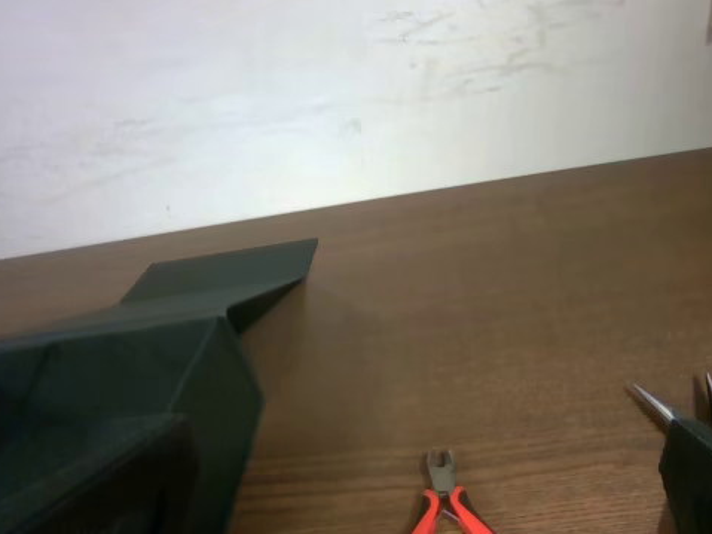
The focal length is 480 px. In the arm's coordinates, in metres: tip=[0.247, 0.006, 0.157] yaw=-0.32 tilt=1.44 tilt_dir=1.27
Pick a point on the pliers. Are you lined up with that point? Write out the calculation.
Pliers: pixel (448, 497)
Going straight down, the gripper lands: below the image
Offset right in the image: about -0.017 m
Offset up in the image: about 0.095 m
Image right, in the arm's axes = (cos(yaw), sin(yaw)) = (cos(-0.32), sin(-0.32)) = (0.949, -0.315)
Image up, in the arm's axes = (-sin(yaw), cos(yaw)) = (0.315, 0.949)
Move = offset right * image right + offset up * image up = -0.017 * (0.949, -0.315) + 0.095 * (0.315, 0.949) = (0.014, 0.096) m
Target = tip + move = (0.247, 0.006) + (0.014, 0.096) = (0.261, 0.102) m
Distance to move = sqrt(0.014^2 + 0.096^2) = 0.097 m
Lined up (within 0.02 m)? 0.097 >= 0.02, so no
